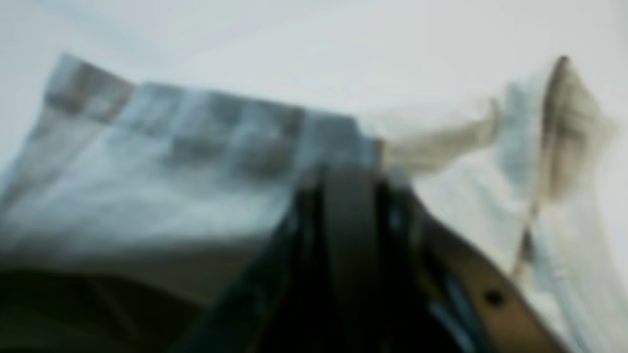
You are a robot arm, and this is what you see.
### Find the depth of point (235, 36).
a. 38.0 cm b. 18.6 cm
a

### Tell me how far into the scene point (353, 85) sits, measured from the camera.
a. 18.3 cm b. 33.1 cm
b

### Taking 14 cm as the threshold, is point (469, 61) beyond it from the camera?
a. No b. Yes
b

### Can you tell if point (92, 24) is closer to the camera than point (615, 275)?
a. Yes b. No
b

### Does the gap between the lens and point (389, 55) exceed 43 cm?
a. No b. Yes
a

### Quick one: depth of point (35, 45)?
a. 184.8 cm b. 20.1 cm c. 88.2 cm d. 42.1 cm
d

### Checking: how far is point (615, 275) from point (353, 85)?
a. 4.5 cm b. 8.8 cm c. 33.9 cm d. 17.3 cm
d

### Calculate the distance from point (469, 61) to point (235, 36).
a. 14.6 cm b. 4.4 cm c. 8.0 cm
a

